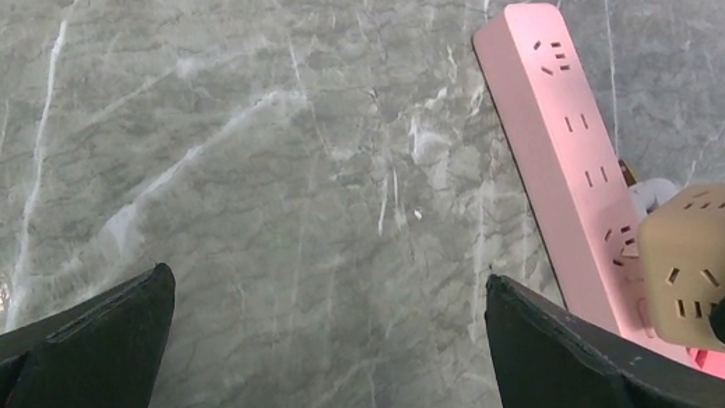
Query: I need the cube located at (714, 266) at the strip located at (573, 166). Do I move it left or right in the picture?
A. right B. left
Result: B
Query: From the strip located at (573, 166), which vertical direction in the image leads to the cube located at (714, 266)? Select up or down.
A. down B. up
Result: A
